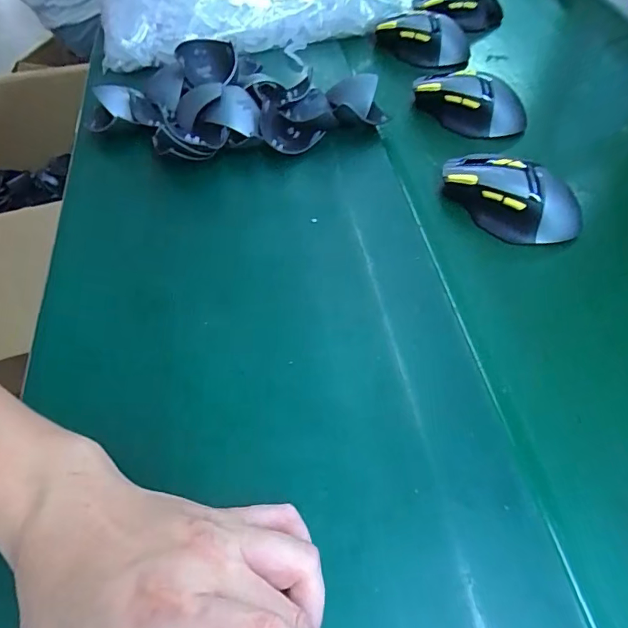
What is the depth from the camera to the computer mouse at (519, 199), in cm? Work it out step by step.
Edges: (441, 188), (581, 213)
Physical size across the view ≈ 11.8 cm
Size in pixels = √((581 − 441)² + (213 − 188)²) = 142 px
Focal length ≈ 460 px
Distance from the camera = focal length × physical size ÷ size in pixels = 460 × 11.8 ÷ 142 = 38.2 cm
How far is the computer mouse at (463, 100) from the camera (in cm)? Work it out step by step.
Edges: (414, 105), (522, 105)
Physical size across the view ≈ 10.8 cm
Size in pixels = 522 − 414 = 108 px
Distance from the camera = focal length × physical size ÷ size in pixels = 460 × 10.8 ÷ 108 = 46.0 cm
